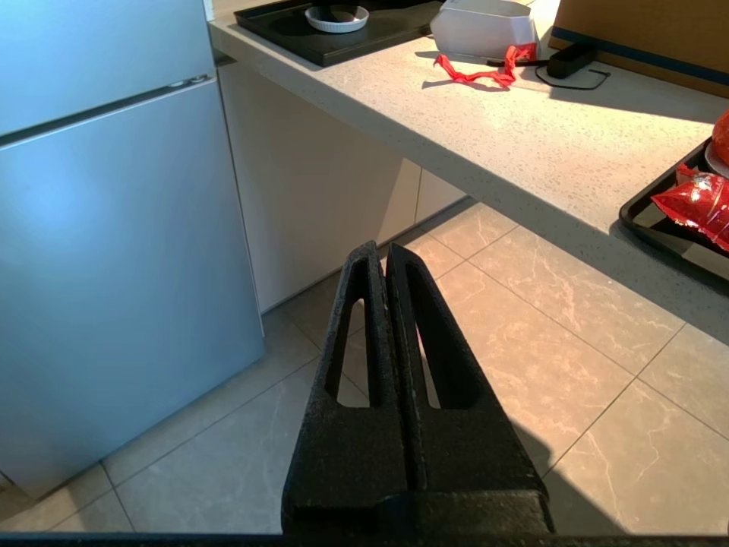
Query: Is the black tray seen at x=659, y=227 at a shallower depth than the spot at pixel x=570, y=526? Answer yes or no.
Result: yes
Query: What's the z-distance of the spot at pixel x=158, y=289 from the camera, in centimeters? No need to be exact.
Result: I'd say 98 centimeters.
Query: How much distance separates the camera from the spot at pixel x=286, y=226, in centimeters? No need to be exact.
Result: Roughly 126 centimeters from the viewpoint.
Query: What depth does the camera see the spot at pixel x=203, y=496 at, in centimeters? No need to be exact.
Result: Approximately 113 centimeters.
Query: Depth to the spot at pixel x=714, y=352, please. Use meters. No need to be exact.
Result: Its depth is about 1.52 meters.
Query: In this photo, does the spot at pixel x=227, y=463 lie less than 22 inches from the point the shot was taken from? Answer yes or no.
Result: no
